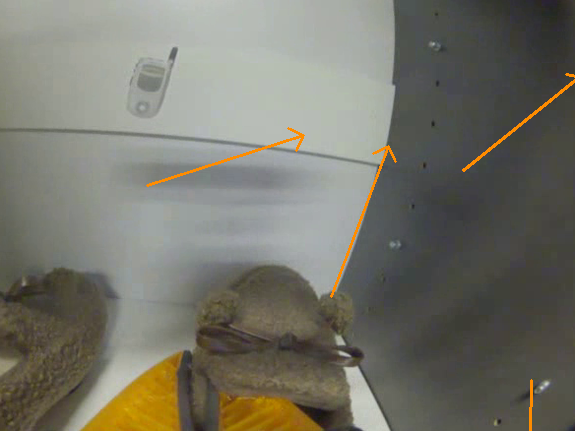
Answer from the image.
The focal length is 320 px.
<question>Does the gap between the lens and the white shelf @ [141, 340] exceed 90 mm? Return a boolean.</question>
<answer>True</answer>
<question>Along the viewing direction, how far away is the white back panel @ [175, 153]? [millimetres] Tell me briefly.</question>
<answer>Looks like 203 mm.</answer>
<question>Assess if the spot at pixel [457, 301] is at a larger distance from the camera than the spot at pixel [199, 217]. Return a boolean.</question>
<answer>False</answer>
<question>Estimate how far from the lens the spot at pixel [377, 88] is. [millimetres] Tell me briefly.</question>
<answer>220 mm from the camera.</answer>
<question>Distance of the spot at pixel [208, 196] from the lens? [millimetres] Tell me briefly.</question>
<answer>Looks like 222 mm.</answer>
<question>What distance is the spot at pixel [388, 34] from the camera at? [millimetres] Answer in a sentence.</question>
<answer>The spot at pixel [388, 34] sits about 209 mm away.</answer>
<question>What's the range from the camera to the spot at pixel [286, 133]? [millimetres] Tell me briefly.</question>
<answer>Roughly 217 mm.</answer>
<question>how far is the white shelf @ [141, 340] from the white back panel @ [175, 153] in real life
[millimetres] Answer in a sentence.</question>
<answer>I get 158 mm.</answer>
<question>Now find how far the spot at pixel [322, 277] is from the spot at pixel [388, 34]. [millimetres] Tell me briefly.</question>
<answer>Estimated: 239 mm.</answer>
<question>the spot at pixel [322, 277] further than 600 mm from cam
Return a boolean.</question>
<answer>False</answer>
